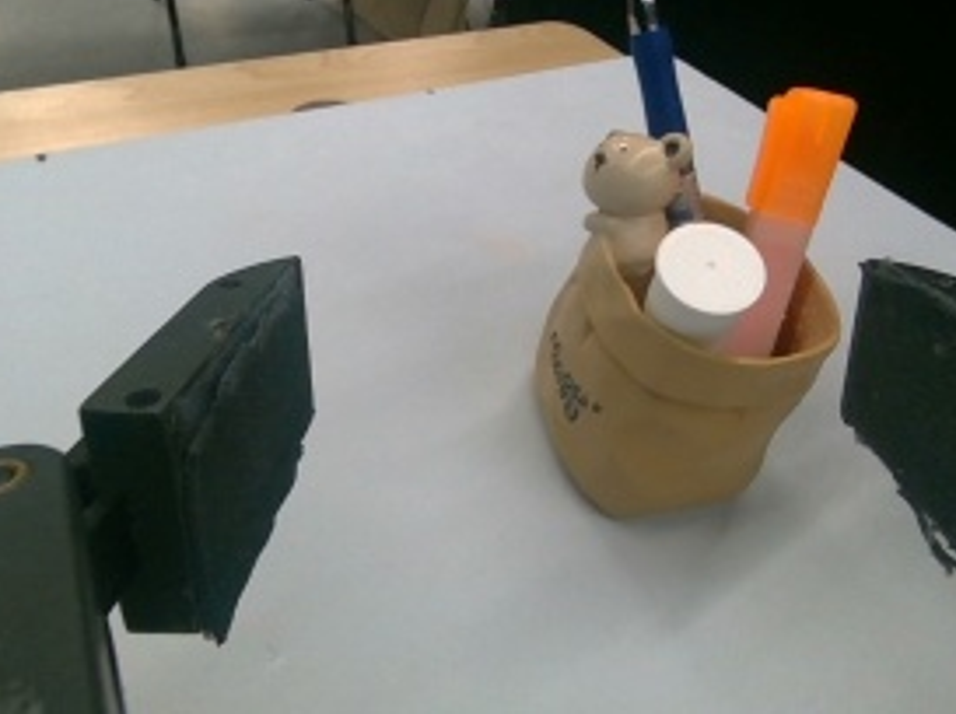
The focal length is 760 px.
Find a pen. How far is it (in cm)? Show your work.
Pixel: (814, 113)
Endpoints: (746, 213), (810, 232)
Apparent size = √((810 - 746)² + (232 - 213)²) = 67 px
True size ≈ 1.8 cm
Depth = focal length × true size / apparent size = 760 × 1.8 / 67 = 20.4 cm
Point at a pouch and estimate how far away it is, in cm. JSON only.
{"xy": [663, 411], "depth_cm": 20.4}
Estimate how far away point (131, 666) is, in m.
0.184
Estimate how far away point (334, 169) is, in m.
0.362
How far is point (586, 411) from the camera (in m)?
0.225
